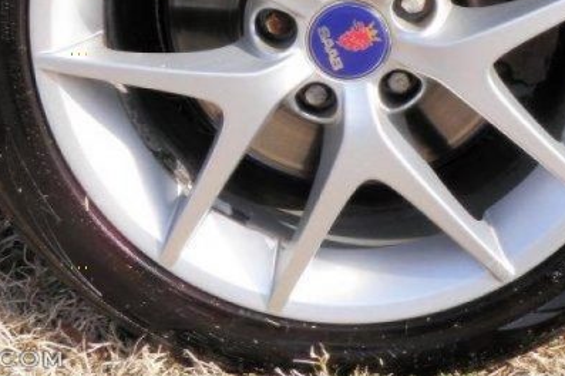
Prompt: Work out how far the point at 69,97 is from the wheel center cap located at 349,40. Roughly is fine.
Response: 23 centimetres.

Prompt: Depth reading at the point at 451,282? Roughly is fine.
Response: 121 centimetres.

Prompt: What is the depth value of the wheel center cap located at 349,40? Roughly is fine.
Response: 116 centimetres.

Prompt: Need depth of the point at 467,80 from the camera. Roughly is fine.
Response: 116 centimetres.

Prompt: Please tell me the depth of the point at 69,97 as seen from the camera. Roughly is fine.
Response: 119 centimetres.

